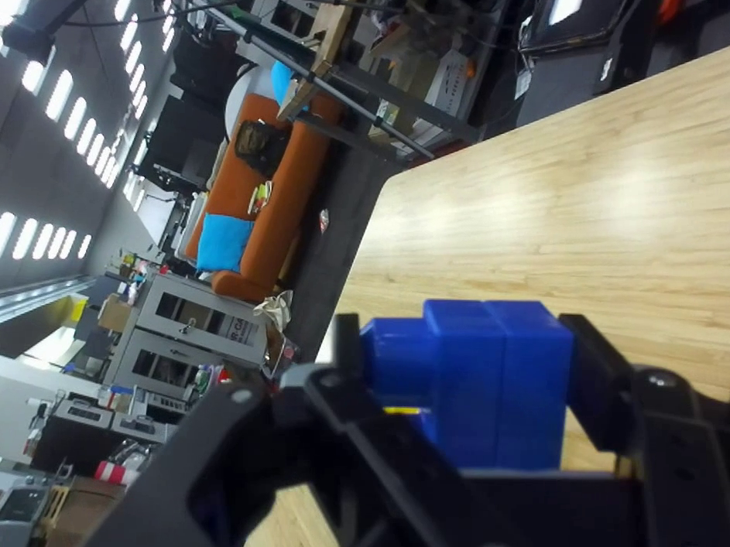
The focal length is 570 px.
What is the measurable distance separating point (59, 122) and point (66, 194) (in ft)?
2.440

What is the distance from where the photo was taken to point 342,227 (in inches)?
131.80

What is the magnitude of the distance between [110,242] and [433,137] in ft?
14.162

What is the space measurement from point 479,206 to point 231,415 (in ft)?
1.232

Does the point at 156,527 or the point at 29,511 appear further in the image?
the point at 29,511

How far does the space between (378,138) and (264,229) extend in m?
1.284

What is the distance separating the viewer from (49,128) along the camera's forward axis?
15.686ft

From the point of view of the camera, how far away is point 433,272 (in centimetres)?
48.2

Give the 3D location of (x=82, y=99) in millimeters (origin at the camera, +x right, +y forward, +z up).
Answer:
(-2485, 4987, 1534)

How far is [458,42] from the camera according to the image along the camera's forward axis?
2.470 metres

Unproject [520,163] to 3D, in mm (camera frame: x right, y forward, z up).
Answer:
(116, 424, 82)

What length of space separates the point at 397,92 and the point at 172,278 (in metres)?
1.962

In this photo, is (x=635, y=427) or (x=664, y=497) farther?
(x=635, y=427)

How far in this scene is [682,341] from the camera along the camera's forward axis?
0.804ft

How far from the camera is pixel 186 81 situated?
201.67 inches

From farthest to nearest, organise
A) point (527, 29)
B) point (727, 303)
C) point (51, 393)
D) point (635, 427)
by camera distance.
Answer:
1. point (51, 393)
2. point (527, 29)
3. point (727, 303)
4. point (635, 427)

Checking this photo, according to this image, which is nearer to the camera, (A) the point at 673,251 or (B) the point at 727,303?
(B) the point at 727,303

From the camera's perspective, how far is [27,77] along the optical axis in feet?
14.270

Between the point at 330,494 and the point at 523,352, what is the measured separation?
6.5 cm

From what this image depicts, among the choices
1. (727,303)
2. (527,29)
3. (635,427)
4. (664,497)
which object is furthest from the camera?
(527,29)

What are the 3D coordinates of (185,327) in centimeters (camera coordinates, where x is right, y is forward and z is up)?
(-108.7, 342.3, -32.8)

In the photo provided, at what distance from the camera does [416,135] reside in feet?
8.050

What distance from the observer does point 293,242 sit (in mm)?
3871
